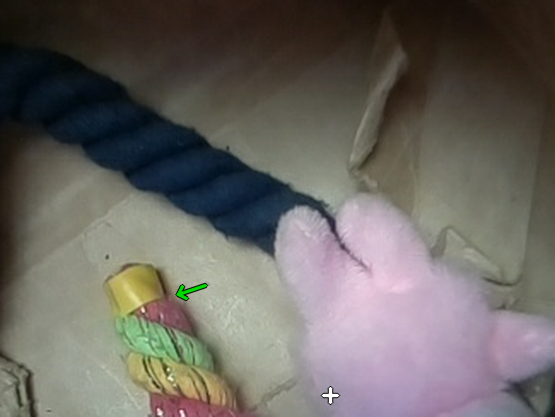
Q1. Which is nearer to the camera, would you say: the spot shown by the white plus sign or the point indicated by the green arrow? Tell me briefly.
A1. I'd say the spot shown by the white plus sign.

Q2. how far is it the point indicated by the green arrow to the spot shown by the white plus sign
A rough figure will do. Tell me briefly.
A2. 54 mm

